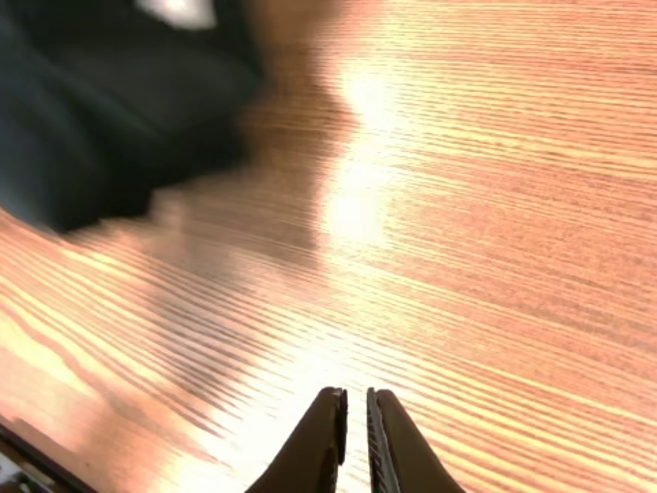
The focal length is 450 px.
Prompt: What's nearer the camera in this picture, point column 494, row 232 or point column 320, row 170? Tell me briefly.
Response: Looks like point column 494, row 232.

